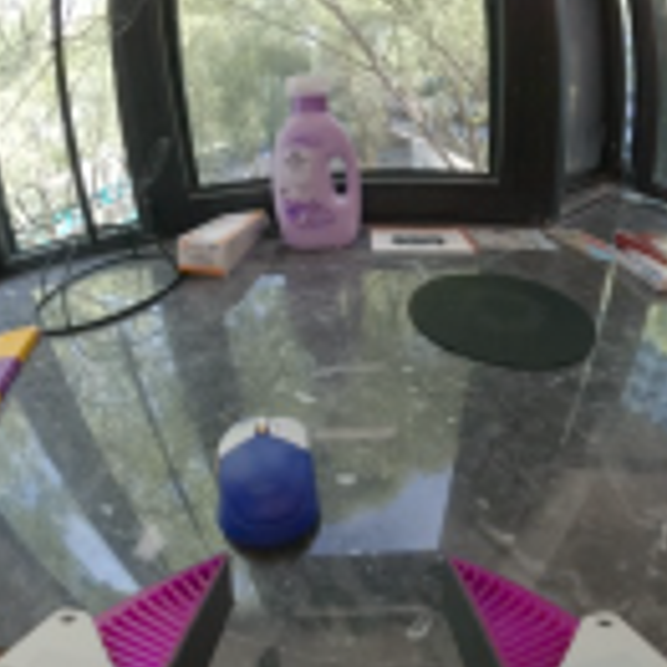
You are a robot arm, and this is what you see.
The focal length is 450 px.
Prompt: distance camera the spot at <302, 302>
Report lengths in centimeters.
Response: 52.3 cm.

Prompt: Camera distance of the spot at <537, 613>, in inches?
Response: 3.9 in.

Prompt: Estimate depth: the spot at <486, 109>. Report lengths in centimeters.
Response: 70.0 cm.

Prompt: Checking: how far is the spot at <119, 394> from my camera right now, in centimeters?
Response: 39.3 cm.

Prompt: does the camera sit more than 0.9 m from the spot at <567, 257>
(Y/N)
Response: N.

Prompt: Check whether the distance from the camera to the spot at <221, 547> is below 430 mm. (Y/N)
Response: Y.

